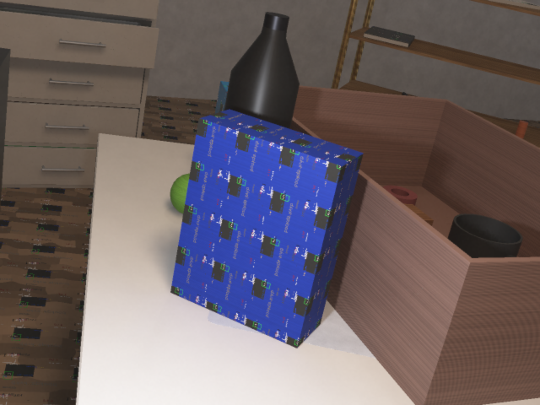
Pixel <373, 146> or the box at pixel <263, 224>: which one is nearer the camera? box at pixel <263, 224>
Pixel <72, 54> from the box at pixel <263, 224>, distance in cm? 178.8
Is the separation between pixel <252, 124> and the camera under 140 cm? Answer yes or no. yes
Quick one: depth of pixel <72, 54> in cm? 239.7
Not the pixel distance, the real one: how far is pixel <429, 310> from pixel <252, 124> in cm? 26.9
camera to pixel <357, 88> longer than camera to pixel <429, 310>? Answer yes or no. yes
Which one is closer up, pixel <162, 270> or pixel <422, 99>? pixel <162, 270>
